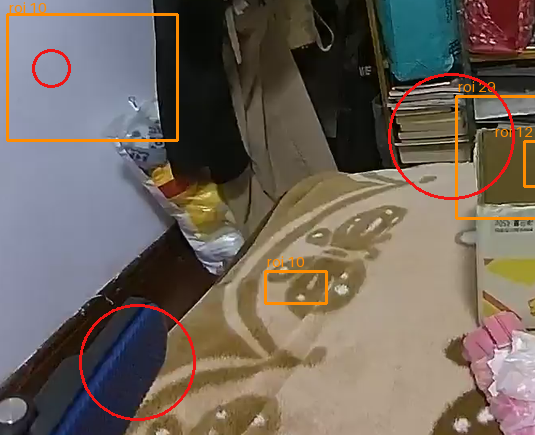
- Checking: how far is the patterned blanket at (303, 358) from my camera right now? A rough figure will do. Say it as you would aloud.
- thirty-nine centimetres
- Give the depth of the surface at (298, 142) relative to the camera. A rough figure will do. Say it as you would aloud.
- one hundred twenty-one centimetres
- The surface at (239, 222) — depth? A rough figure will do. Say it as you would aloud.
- one hundred twenty-seven centimetres
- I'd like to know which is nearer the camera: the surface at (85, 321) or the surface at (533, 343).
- the surface at (533, 343)
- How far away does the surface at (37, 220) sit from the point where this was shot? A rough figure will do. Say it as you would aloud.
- one hundred eight centimetres
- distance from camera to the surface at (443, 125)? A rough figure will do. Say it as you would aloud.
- one hundred twelve centimetres
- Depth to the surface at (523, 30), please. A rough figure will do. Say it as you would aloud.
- ninety-five centimetres
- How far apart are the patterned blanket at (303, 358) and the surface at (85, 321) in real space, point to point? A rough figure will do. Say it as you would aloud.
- ninety-six centimetres
